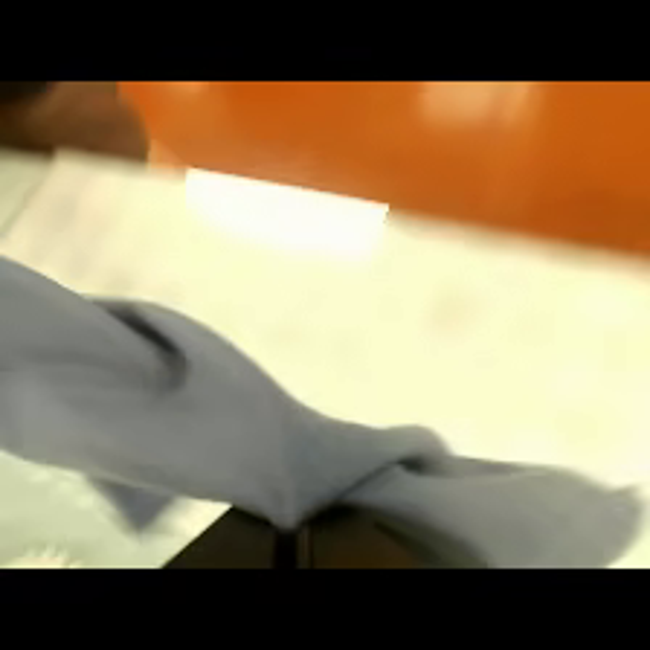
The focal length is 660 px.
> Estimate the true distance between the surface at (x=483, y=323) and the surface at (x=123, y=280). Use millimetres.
402
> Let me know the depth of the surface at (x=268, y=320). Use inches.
27.2
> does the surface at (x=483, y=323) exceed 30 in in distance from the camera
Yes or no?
no
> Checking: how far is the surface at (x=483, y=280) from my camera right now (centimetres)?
63.9
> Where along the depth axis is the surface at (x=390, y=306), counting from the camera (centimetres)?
66.0
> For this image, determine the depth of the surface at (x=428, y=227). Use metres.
0.678
